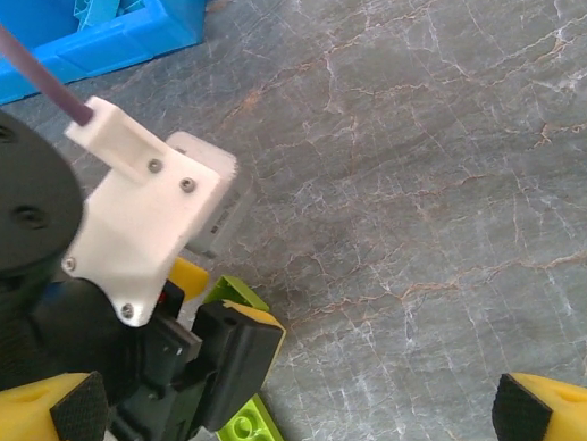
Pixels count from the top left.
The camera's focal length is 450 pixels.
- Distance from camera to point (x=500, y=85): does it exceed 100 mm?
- yes
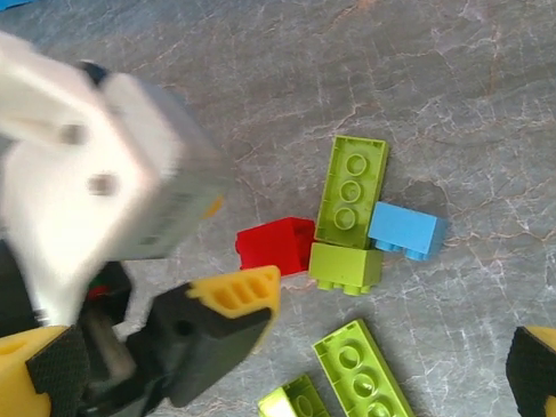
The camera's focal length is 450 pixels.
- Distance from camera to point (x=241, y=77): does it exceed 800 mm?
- no
